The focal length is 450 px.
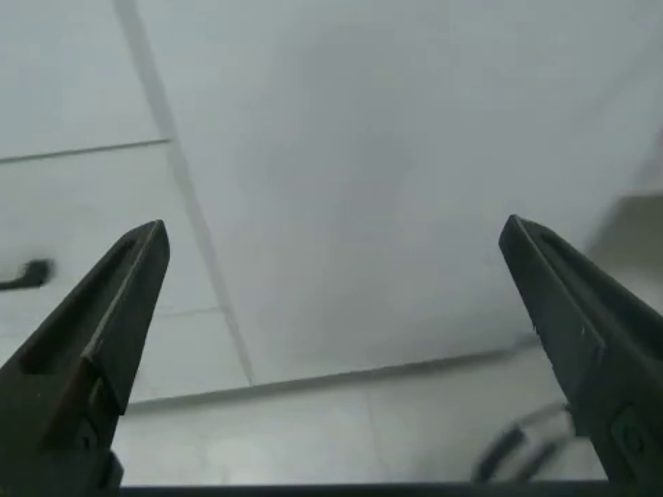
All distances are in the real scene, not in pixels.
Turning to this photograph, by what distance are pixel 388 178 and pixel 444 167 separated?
45 millimetres

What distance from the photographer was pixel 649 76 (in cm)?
33.5

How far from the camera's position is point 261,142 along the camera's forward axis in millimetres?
310

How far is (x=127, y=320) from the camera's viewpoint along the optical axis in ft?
0.315

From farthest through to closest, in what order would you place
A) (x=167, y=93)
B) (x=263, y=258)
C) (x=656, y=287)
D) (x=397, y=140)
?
(x=656, y=287)
(x=263, y=258)
(x=397, y=140)
(x=167, y=93)

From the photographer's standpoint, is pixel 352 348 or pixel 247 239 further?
pixel 352 348

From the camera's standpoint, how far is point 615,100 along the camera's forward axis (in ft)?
1.137

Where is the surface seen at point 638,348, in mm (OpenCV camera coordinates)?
(59, 19, 90)

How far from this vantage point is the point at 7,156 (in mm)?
283

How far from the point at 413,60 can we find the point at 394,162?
0.083 m

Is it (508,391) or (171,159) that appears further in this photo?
(508,391)

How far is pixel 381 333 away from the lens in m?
0.585

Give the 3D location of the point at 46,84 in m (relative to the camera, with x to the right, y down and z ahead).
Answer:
(-0.164, -0.094, 0.250)

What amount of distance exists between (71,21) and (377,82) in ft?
0.580

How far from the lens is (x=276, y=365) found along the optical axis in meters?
0.601

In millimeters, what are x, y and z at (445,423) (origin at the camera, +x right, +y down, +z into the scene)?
(176, 272, 713)

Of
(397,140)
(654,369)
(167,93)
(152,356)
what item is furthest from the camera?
(152,356)

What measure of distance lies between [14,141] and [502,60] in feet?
1.037

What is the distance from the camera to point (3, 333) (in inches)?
17.48

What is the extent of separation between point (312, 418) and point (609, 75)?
591mm

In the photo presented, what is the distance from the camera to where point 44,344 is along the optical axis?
0.080 metres

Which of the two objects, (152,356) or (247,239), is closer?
(247,239)

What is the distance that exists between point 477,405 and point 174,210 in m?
0.592
